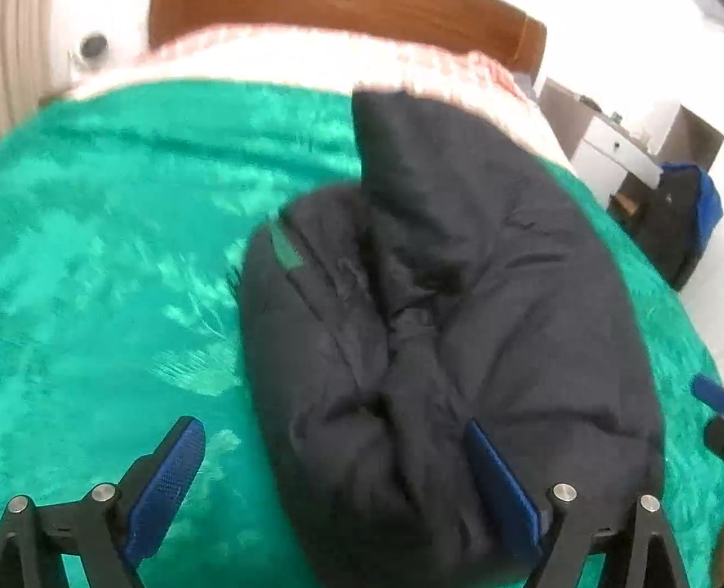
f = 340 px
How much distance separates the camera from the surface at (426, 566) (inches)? 3.7 in
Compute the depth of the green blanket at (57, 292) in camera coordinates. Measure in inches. 7.5 in
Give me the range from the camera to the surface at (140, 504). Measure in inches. 2.2 in
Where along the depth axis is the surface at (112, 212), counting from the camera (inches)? 10.4 in
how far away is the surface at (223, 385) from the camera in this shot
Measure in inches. 7.5 in
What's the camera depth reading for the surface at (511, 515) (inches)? 2.8 in
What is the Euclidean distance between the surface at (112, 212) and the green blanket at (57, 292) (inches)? 4.3 in
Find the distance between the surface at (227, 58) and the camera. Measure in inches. 36.9 in
